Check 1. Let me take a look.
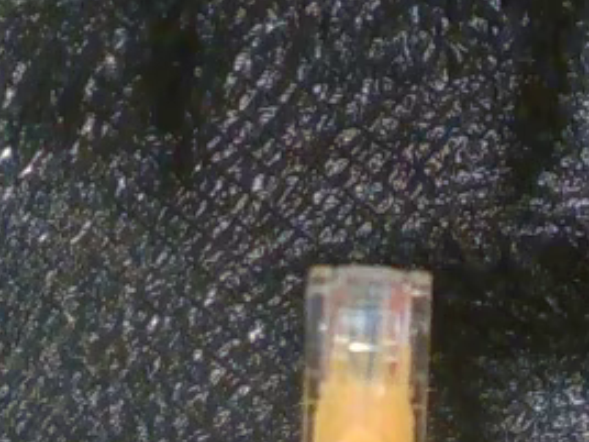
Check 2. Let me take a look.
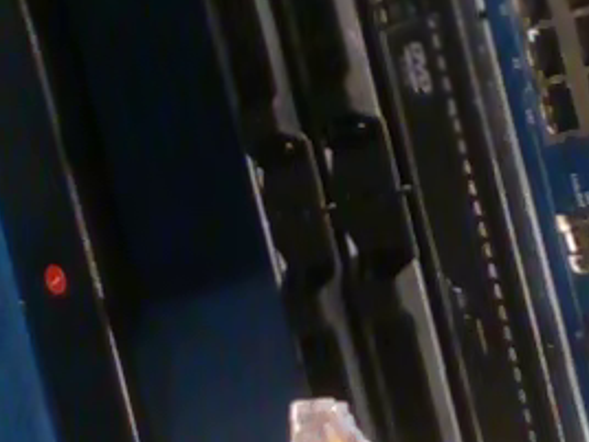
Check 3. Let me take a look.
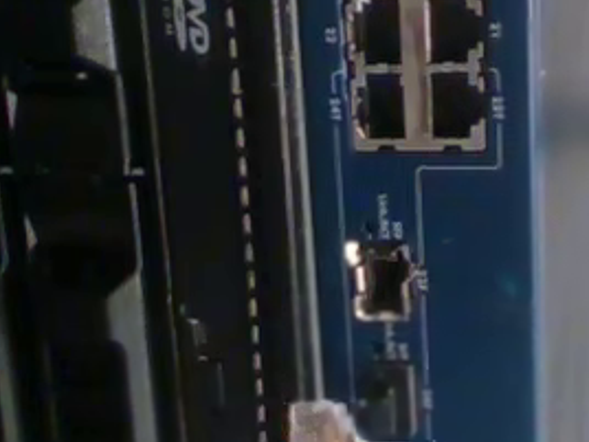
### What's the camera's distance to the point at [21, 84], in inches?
About 10.2 inches

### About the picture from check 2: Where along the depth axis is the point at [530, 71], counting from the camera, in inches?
About 13.4 inches

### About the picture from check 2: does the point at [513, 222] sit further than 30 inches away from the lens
Nope

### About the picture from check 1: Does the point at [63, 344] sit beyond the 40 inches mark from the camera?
Nope

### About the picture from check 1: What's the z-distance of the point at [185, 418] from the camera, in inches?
About 15.8 inches

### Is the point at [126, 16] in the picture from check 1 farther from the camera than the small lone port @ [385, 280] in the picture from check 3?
Yep

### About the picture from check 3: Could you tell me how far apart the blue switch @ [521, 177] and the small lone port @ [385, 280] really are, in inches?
About 1.3 inches

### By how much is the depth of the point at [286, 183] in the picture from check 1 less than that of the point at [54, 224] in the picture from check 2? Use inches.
2.6 inches

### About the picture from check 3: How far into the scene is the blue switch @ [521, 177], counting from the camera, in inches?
About 9.8 inches

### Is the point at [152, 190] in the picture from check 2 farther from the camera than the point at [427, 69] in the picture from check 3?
Yep

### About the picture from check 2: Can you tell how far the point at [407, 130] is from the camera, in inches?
About 14.0 inches

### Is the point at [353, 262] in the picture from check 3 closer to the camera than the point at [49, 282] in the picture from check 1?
Yep

